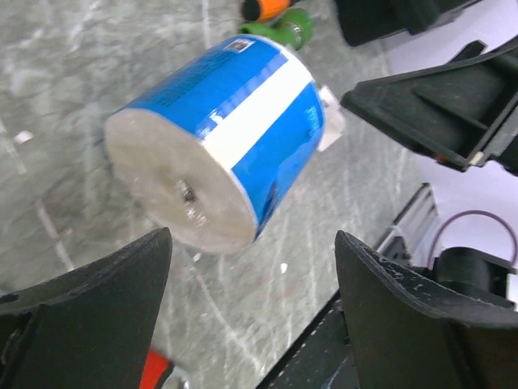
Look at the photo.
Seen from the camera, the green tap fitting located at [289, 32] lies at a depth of 0.354 m.
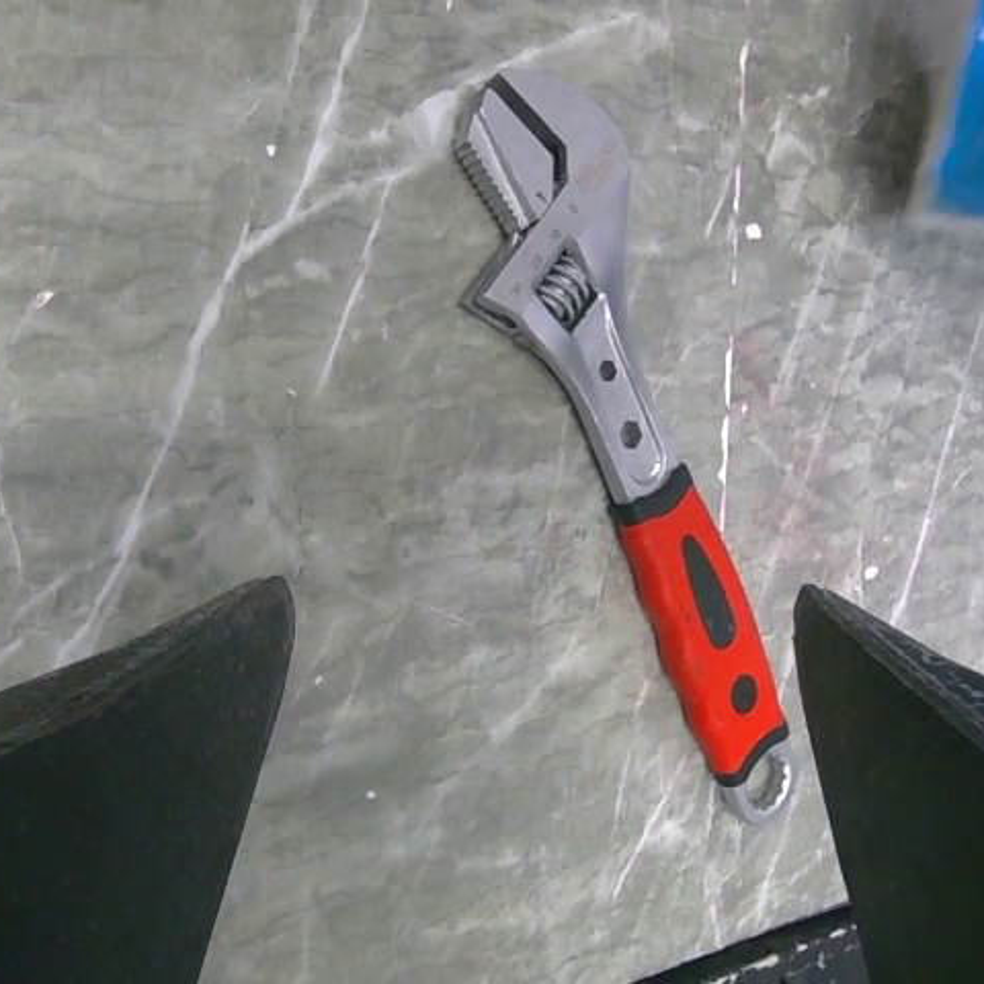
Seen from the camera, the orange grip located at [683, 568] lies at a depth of 0.275 m.
